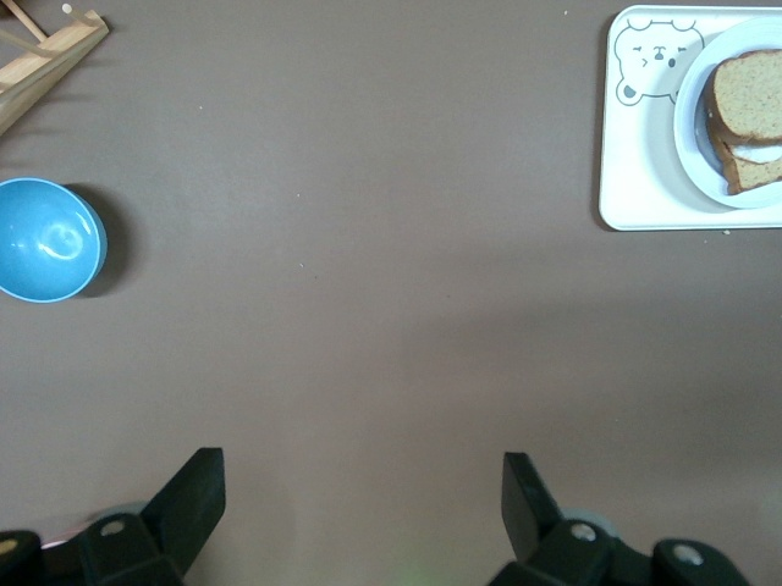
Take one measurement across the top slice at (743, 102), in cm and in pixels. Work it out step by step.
Physical span: about 10.6 cm
Edge pixels: (743, 54), (743, 143)
Span in the image = 143 - 54 = 89 px
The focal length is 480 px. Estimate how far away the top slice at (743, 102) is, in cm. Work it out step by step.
Depth = focal length * physical span / span in the image = 480 * 10.6 / 89 = 57.2 cm
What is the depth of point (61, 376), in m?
0.58
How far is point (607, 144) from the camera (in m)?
0.60
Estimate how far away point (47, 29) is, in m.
0.52
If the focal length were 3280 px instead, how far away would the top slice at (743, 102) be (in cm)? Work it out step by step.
Depth = focal length * physical span / span in the image = 3280 * 10.6 / 89 = 390.7 cm
